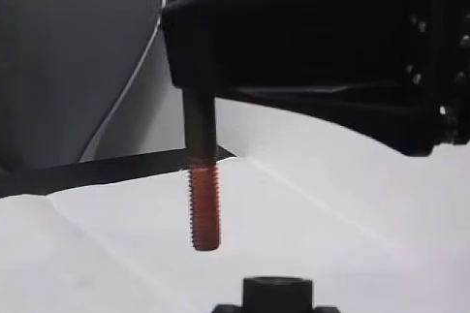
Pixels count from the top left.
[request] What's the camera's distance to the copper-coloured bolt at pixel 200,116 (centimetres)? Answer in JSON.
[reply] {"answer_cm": 13}
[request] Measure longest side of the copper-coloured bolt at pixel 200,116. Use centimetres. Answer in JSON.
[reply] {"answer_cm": 4}
